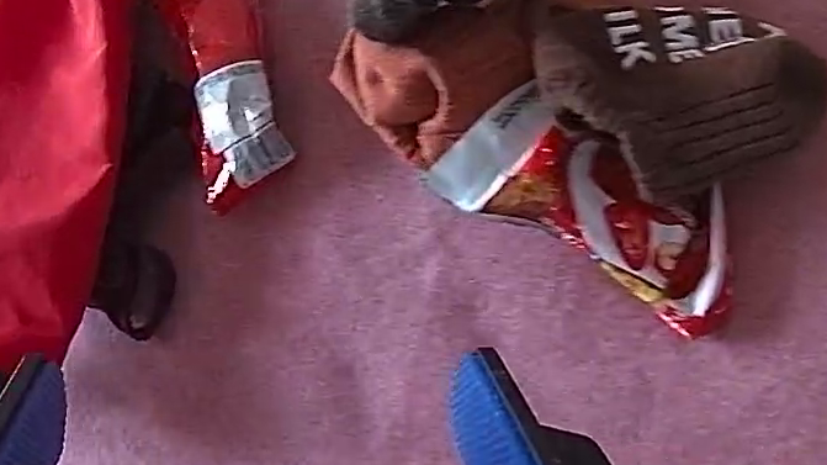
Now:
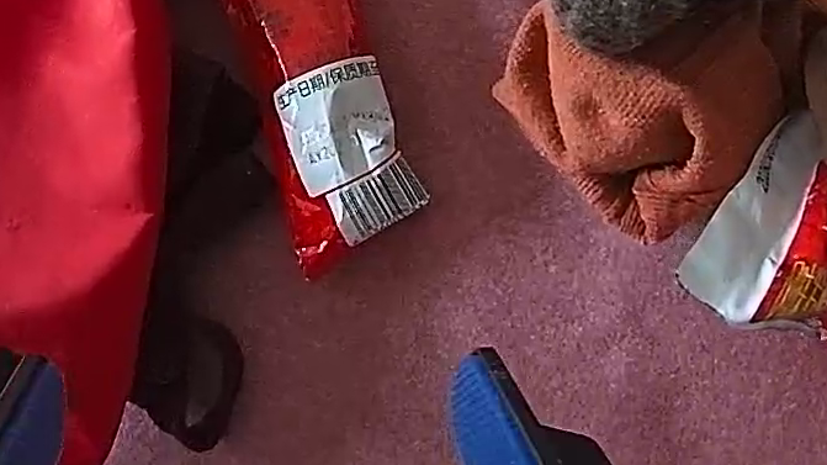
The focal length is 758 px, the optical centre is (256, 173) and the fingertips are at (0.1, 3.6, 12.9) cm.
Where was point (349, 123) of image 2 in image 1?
[239, 103]
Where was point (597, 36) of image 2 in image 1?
[364, 27]
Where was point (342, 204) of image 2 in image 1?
[234, 157]
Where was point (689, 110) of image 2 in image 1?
[434, 73]
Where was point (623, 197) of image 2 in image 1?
[411, 142]
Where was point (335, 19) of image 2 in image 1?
[237, 37]
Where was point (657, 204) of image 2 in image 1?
[432, 144]
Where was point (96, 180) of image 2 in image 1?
[79, 144]
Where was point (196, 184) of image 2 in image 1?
[145, 148]
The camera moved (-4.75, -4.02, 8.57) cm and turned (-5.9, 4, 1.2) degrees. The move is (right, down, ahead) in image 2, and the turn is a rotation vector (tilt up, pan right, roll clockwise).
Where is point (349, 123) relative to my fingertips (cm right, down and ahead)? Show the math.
Match in image 1: (239, 103)
Lens distortion: small
Corrected for the turn = (239, 103) rotated by (5.9, -4, -1.2) degrees = (183, 24)
Shift in x = 183 - 349 = -166 px
Pixels from centre = 183 - 256 = -73 px
Depth = (focal length * move right - pixels from centre * move ahead) / shift = (758 * (-4.75) - (-73) * 8.57) / (-166) = (-3600.5 - (-625.61)) / (-166) = -2974.89 / (-166) = 17.9 cm
Right of the camera = (x - centre x) * depth / focal length = (349 - 256) * 17.9 / 758 = 2.2 cm
Down from the camera = (y - centre y) * depth / focal length = (123 - 173) * 17.9 / 758 = -1.2 cm
Offset = (right, down, depth) - fingertips = (2.2, -1.2, 17.9) - (0.1, 3.6, 12.9) = (2.1, -4.8, 5.0) cm
Is that point where the fingertips would close? no
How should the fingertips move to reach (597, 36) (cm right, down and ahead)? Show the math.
Match in image 1: (364, 27)
Lens distortion: too large to triangulate
Depth by eye: about 12.8 cm
Right of the camera: about 6.3 cm
Down from the camera: about -2.5 cm
Offset = (right, down, depth) - fingertips = (6.3, -2.5, 12.8) - (0.1, 3.6, 12.9) = (6.2, -6.1, -0.1) cm
Is that point where the fingertips would close? no
